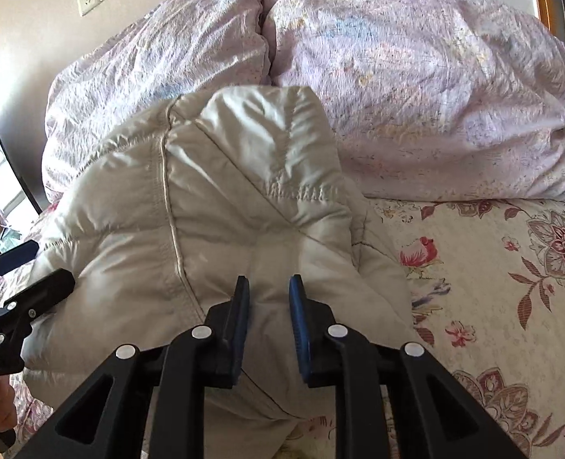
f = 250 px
Does the spot at <380, 276> sit beyond the 4.4 in mark from the camera? yes
How far is the spot at <376, 180> away from the spot at <380, 276>? Answer in inches. No need to be exact. Just the number. 7
Which one is more in the foreground, the spot at <420, 233> or the spot at <281, 50>? spot at <420, 233>
From this vantage point, how far off is the spot at <442, 99>? Answer in inches. No need to be exact. Just the number. 9
Measure the straight-line distance from the spot at <442, 99> to the spot at <254, 252>. Answer in inches. No need to be exact. Just the number. 10
depth from camera for the spot at <406, 92>
Answer in inches. No need to be exact. Just the number. 9
How far is the spot at <406, 92> to the spot at <420, 233>? Answer in inches. No need to be exact. Just the number. 6
At what distance from the camera does the spot at <376, 180> appear? Answer in inches. No need to be exact. Just the number. 11
